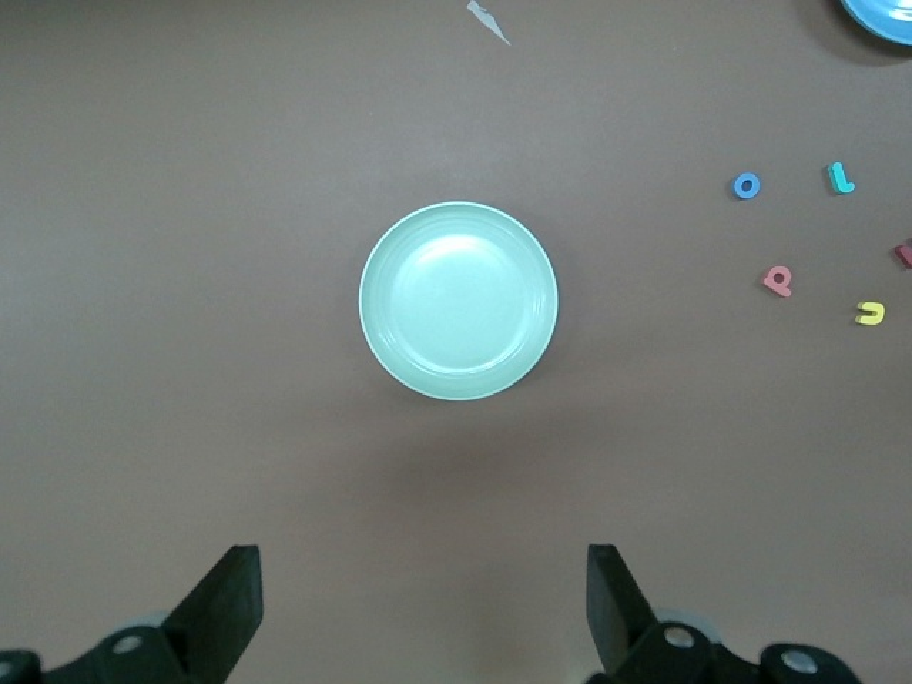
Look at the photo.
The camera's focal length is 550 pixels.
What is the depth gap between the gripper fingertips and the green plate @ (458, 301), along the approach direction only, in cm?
about 41 cm
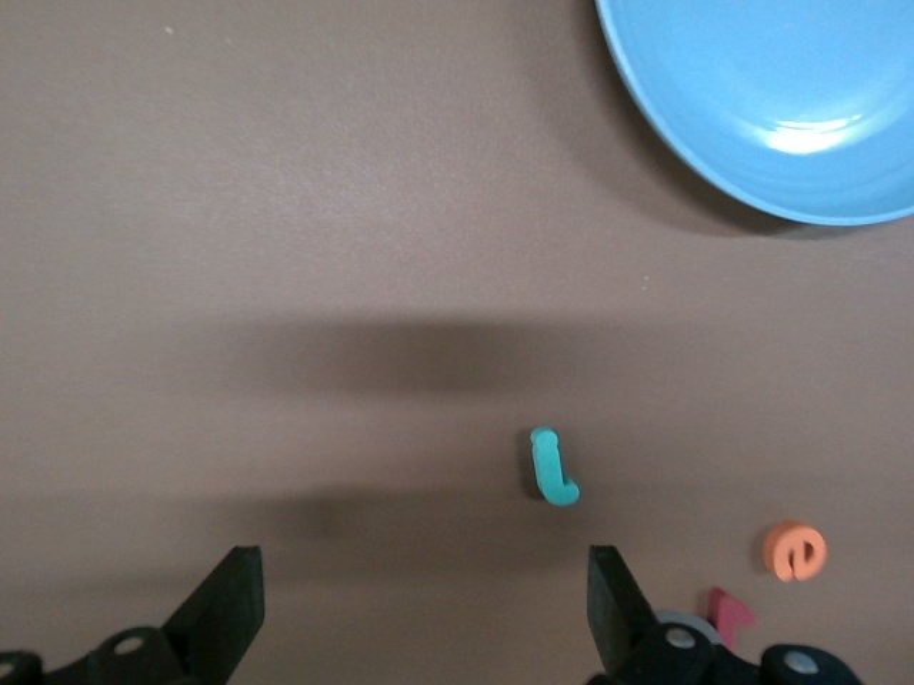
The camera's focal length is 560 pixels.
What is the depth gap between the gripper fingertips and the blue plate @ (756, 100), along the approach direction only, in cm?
about 7 cm
